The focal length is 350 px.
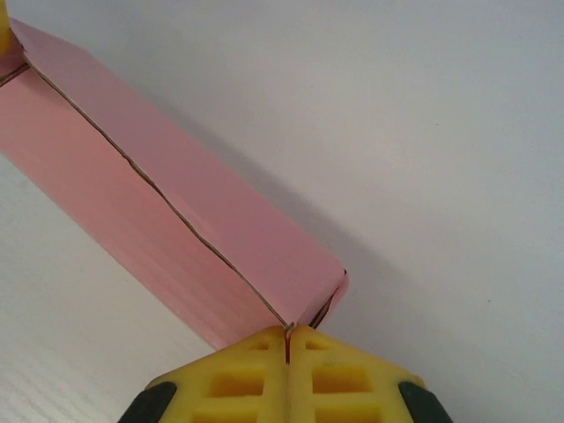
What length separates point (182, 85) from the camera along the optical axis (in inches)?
10.83

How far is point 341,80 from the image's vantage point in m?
0.290

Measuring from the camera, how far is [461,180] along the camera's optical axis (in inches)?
9.89

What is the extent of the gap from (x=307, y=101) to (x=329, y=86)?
26mm

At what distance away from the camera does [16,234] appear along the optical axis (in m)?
0.210

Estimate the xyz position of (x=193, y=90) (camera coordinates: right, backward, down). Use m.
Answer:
(-0.072, -0.274, -0.096)

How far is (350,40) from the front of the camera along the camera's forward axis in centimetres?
31.6

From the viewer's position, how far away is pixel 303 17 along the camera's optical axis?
1.072 ft

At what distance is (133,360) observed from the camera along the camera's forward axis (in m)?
0.183

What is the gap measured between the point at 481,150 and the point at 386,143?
76 millimetres

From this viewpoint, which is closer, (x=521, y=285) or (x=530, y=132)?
(x=521, y=285)

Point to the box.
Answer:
[176, 220]

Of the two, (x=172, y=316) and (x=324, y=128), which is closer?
(x=172, y=316)

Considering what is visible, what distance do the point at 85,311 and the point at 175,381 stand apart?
159 mm

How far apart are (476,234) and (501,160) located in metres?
0.073

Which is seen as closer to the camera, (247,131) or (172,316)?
(172,316)

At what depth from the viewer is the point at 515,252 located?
0.227 m

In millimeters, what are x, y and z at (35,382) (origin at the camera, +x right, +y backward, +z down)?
(-128, -176, 89)
